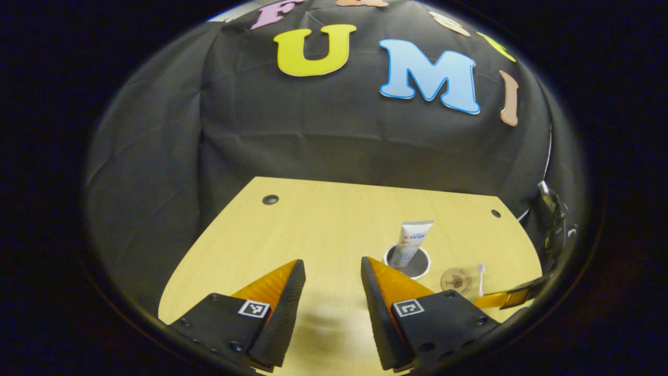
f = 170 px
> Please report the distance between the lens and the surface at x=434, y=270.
30.4 centimetres
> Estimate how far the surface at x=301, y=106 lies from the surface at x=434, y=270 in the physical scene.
75.6 centimetres
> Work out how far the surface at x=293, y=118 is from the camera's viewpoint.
60.5 centimetres
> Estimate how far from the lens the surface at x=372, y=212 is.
49.7 centimetres
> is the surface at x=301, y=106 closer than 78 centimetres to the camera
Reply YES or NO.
YES
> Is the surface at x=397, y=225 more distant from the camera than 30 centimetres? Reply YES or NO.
YES
